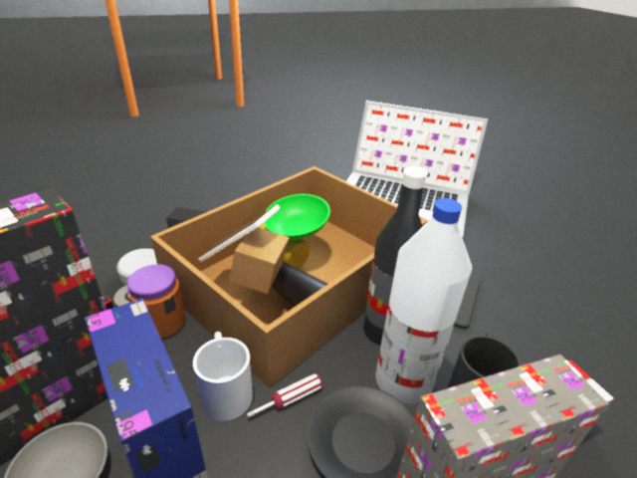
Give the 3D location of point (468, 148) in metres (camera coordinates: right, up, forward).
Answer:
(0.384, 0.231, 1.098)

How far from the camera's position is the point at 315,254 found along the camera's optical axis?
2.941ft

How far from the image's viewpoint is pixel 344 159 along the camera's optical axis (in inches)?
50.50

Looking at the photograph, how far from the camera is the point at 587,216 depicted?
3.516 feet

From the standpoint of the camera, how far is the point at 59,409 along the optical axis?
21.89 inches

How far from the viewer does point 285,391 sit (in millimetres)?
605

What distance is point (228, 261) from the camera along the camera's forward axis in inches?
34.10

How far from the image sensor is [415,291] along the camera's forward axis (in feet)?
1.653

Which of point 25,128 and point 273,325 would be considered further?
point 25,128

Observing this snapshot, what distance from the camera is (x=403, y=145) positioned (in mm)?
1143

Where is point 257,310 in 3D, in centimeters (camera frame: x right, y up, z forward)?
(-10.9, -12.6, 75.9)

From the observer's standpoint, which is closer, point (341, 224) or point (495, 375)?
point (495, 375)

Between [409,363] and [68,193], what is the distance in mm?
931

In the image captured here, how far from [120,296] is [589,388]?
69.6 centimetres

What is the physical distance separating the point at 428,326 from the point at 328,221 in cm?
50.6

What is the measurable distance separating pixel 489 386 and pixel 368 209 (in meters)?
0.535

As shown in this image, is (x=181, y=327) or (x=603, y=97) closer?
(x=181, y=327)
